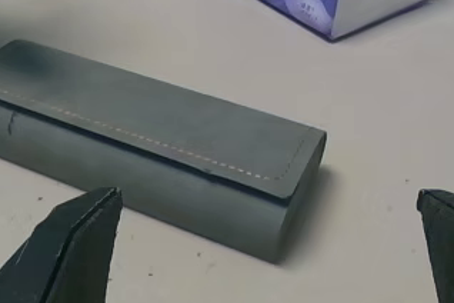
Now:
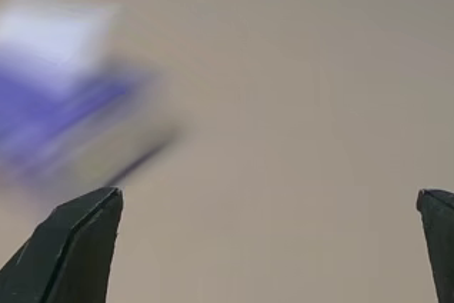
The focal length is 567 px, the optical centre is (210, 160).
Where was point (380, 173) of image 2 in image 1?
out of view
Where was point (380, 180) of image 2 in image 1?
out of view
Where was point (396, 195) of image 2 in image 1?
out of view
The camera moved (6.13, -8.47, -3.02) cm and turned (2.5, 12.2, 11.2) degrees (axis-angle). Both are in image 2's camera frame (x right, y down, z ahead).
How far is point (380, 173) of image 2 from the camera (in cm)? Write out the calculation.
In image 1: out of view, so can't triangulate
Estimated depth ≈ 40.2 cm
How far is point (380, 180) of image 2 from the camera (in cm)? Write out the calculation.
In image 1: out of view, so can't triangulate
Estimated depth ≈ 39.5 cm
